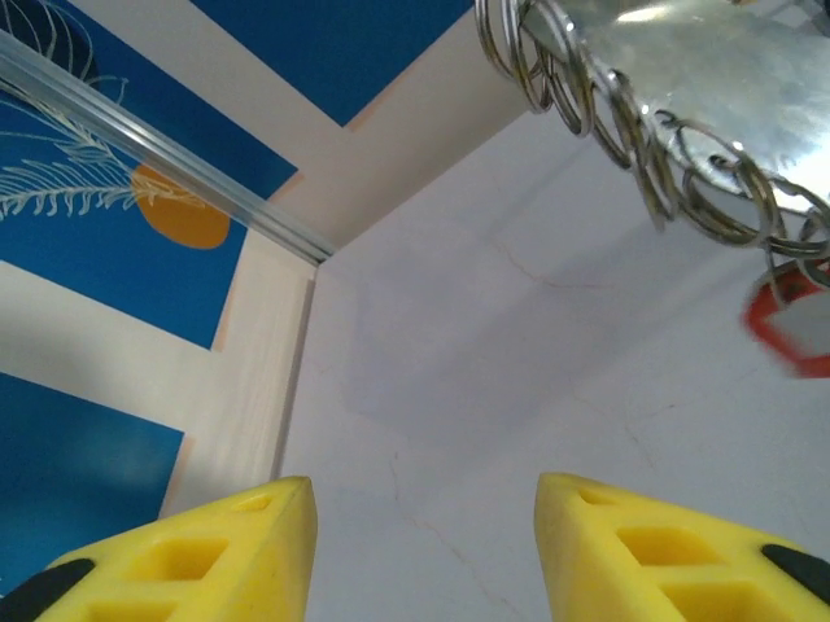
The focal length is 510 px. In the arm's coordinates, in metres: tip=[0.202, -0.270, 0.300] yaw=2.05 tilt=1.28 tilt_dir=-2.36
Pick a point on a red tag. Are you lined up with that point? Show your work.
Red tag: pixel (794, 329)
Spot straight below the gripper: below the image
Gap right in the image ≈ 0.062 m
Gap up in the image ≈ 0.020 m
Image right, in the arm's axes = (cos(yaw), sin(yaw)) = (cos(2.05), sin(2.05)) = (-0.461, 0.887)
Image up, in the arm's axes = (-sin(yaw), cos(yaw)) = (-0.887, -0.461)
Move = gap right · image right + gap up · image up = 0.062 · (-0.461, 0.887) + 0.020 · (-0.887, -0.461) = (-0.046, 0.046) m
Target = tip + move = (0.202, -0.270) + (-0.046, 0.046) = (0.156, -0.224) m
Length of the move = √((-0.046)² + 0.046²) = 0.065 m
Lined up (within 0.02 m)? 0.065 ≥ 0.02, so no
